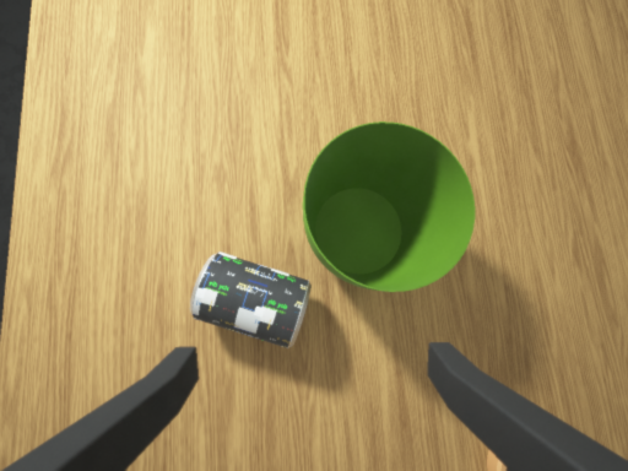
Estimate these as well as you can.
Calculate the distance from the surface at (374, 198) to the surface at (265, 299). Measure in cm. 19.4
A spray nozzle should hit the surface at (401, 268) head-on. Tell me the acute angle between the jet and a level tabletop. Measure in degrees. 14
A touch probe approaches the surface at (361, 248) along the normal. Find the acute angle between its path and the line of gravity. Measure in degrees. 0
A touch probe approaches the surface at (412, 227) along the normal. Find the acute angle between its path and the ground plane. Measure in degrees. 16
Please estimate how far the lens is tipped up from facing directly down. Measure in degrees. 11
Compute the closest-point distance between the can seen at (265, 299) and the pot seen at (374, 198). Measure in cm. 2.4
